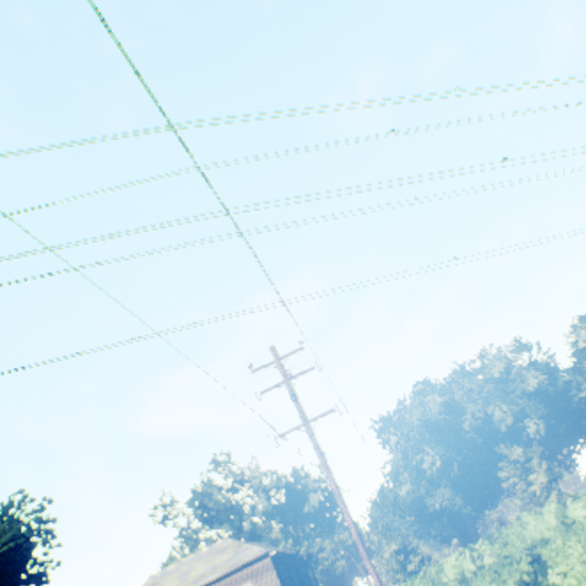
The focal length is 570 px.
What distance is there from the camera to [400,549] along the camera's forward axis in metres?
52.5

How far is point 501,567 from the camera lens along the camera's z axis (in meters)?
16.3

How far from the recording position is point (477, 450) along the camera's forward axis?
215 feet

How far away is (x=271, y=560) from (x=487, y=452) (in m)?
49.6

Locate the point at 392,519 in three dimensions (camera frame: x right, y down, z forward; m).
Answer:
(12.23, 28.23, 65.38)

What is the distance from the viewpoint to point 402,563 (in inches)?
2037

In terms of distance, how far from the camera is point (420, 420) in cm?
6347

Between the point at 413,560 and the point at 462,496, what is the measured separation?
45.1ft

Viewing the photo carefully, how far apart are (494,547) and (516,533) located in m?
0.87

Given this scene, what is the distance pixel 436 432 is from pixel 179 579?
40497 mm

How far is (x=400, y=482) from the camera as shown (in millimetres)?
62737

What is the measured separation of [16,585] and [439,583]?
3969 centimetres

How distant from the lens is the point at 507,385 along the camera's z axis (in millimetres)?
71044

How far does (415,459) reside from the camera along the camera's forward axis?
2358 inches

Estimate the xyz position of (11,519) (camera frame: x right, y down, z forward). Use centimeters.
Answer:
(-2232, 1891, 4830)

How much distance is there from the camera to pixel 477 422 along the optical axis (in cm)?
6609

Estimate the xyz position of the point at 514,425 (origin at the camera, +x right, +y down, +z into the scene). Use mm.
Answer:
(30109, 18266, 71220)
